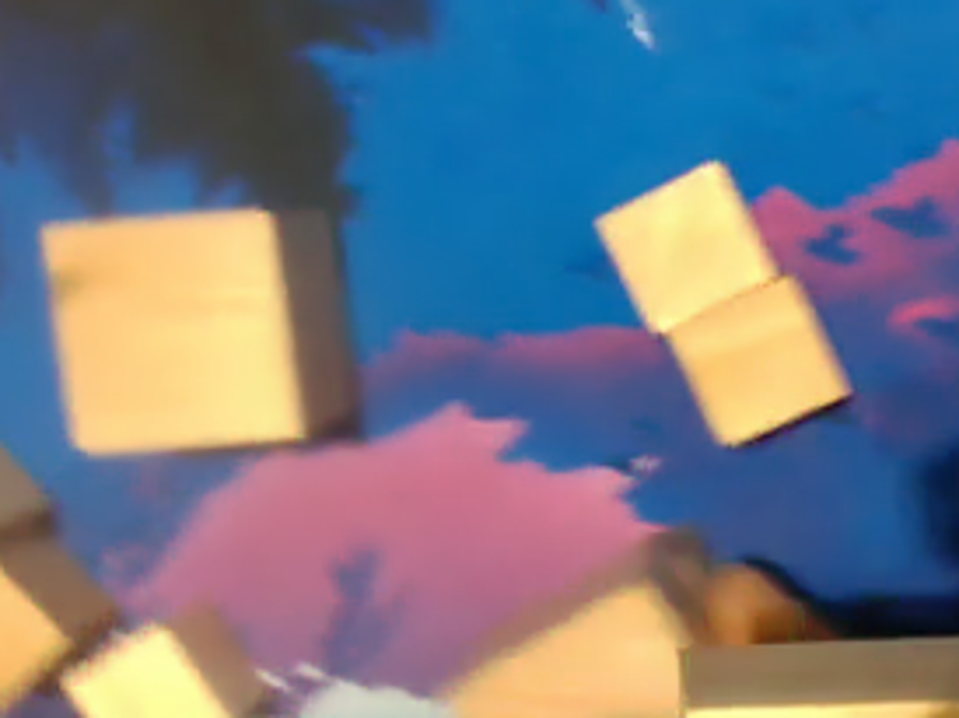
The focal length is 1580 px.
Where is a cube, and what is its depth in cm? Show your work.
Location: (197, 295)
Endpoints: (59, 343), (345, 317)
Size in pixels = √((345 - 59)² + (343 - 317)²) = 287 px
True size ≈ 6.5 cm
Depth = focal length · true size / size in pixels = 1580 · 6.5 / 287 = 35.8 cm
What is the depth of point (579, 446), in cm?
38.9
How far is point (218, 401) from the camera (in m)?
0.345
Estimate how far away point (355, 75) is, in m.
0.378
